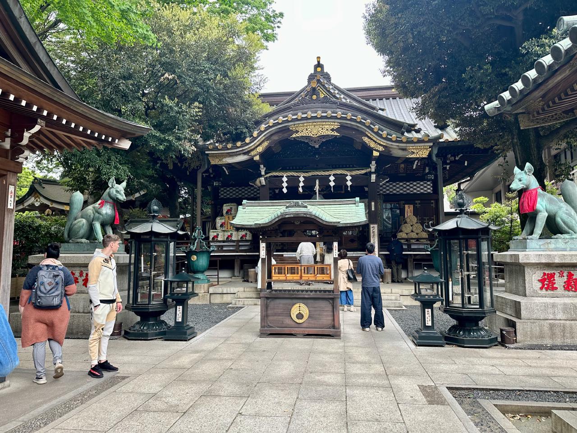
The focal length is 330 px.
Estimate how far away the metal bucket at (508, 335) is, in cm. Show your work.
Endpoints: (507, 326), (507, 345)
Actual size ≈ 32.5 cm
Size in the image = 345 - 326 = 19 px
Depth = focal length * actual size / size in the image = 330 * 32.5 / 19 = 564.5 cm
